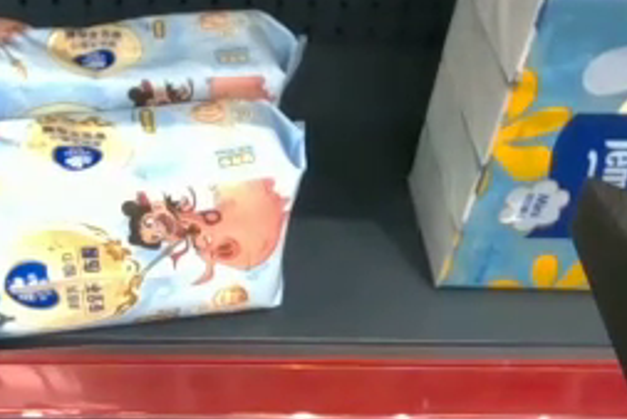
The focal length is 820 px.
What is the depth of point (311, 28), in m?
0.649
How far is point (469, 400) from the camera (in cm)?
47.0
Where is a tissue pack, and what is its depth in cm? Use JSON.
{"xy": [127, 204], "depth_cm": 40.0}
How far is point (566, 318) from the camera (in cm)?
47.9
